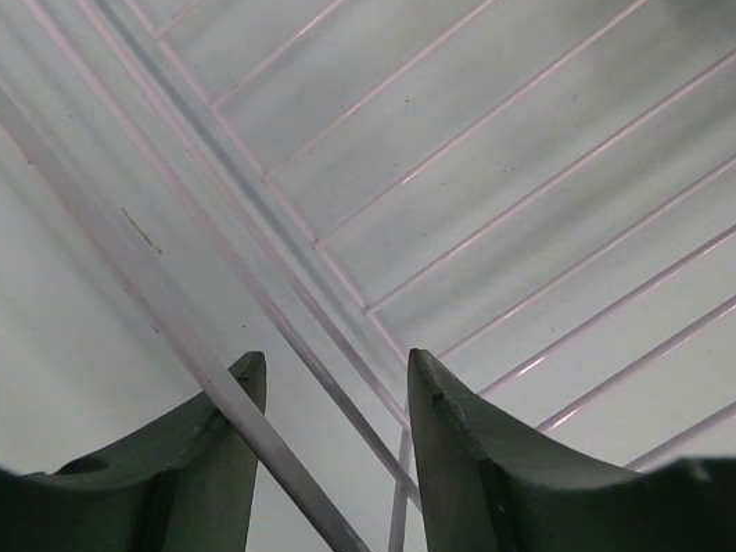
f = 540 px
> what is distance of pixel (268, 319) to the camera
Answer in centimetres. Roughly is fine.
22 cm.
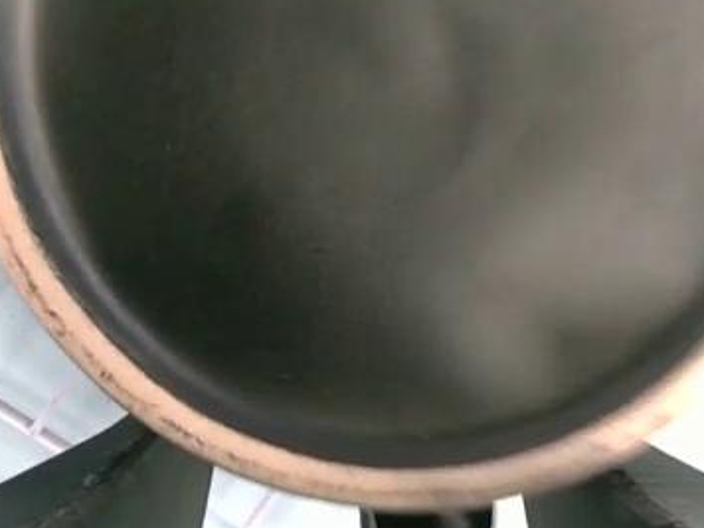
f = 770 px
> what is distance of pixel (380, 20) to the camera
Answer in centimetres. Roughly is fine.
8 cm.
